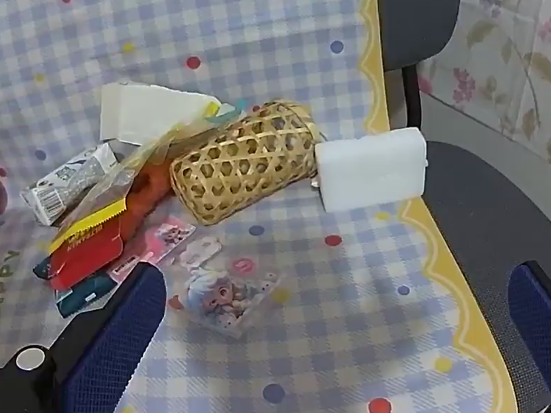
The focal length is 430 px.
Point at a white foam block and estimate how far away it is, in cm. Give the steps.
Pixel: (373, 168)
Opposite edges: (316, 179), (427, 161)
Size in the image = √((427 - 316)² + (179 - 161)²) = 112 px
Real size ≈ 10.7 cm
Depth = focal length · real size / size in the image = 430 · 10.7 / 112 = 41.1 cm
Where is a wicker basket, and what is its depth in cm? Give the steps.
Pixel: (247, 161)
Opposite edges: (174, 193), (315, 124)
Size in the image = √((315 - 174)² + (193 - 124)²) = 157 px
Real size ≈ 15.0 cm
Depth = focal length · real size / size in the image = 430 · 15.0 / 157 = 41.1 cm
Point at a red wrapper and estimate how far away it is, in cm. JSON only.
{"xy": [85, 252], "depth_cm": 29.9}
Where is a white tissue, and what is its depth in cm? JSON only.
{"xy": [141, 109], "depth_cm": 45.3}
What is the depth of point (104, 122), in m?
0.444
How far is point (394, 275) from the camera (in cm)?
35.3
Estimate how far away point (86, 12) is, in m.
0.391
